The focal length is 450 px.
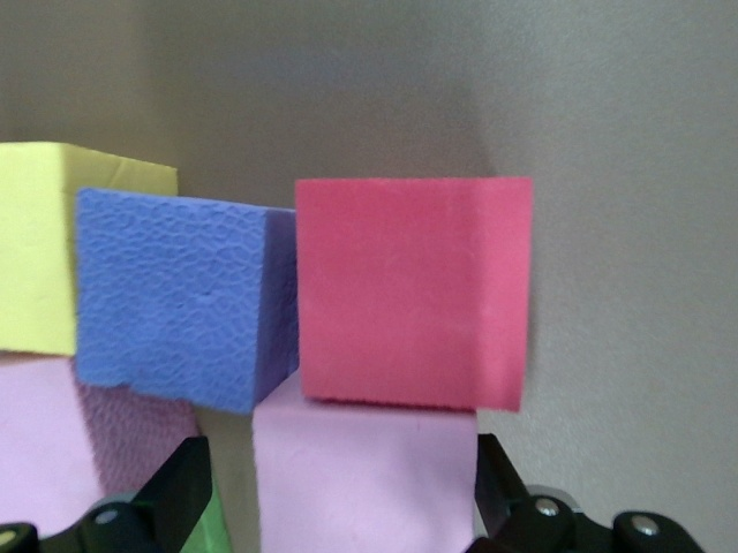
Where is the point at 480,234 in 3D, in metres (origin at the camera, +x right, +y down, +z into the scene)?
(0.026, -0.010, 0.106)

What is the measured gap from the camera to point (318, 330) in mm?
116

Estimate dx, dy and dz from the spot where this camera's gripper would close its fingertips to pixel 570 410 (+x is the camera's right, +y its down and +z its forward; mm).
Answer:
(86, -10, 4)

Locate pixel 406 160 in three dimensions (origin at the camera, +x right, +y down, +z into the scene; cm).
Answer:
(1.3, -4.3, 16.4)

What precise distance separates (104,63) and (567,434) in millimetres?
234

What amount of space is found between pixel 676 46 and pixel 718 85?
1.9 centimetres

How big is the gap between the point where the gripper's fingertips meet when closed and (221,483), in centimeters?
7.5

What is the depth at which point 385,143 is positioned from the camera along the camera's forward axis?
164 millimetres

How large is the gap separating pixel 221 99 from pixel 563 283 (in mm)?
146

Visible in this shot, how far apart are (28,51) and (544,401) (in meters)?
0.251

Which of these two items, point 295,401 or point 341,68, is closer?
point 295,401

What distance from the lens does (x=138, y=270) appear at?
4.87 inches

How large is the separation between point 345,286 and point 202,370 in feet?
0.159

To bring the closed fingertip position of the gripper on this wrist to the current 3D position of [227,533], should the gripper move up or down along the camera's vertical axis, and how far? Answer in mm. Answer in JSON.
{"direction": "down", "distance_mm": 57}

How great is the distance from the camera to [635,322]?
160mm

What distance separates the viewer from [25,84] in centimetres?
18.5

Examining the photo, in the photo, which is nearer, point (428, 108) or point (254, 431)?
point (254, 431)

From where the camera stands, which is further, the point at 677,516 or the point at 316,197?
the point at 677,516

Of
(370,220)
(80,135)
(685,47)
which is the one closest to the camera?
(370,220)

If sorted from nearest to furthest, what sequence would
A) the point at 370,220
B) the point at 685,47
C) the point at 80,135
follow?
the point at 370,220 < the point at 685,47 < the point at 80,135

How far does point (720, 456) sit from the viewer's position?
0.160 meters

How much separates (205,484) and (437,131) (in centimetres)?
14.5

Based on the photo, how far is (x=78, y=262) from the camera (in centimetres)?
12.5

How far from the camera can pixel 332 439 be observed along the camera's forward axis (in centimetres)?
12.3

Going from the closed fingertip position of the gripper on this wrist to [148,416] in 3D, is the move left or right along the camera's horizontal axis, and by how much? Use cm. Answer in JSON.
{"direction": "left", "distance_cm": 7.3}

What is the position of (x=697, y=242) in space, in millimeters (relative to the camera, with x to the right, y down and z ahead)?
(113, -13, 154)

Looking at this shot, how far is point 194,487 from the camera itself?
135 mm
